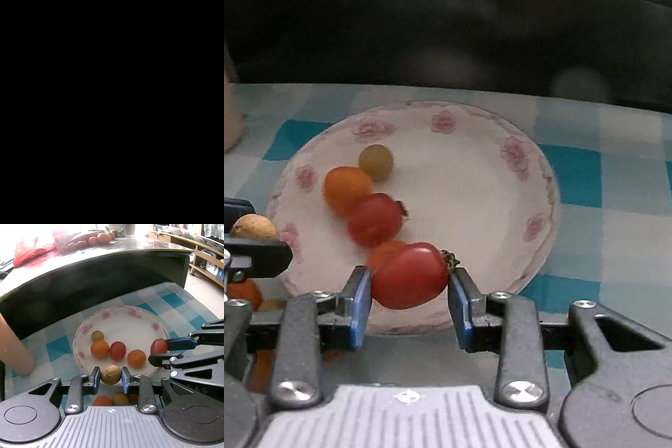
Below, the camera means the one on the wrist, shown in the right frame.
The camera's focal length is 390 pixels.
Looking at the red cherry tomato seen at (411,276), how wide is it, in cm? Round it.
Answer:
3
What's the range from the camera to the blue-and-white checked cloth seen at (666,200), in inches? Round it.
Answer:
9
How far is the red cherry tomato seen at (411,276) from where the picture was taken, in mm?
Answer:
134
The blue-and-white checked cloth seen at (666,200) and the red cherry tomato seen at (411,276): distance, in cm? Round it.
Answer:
21
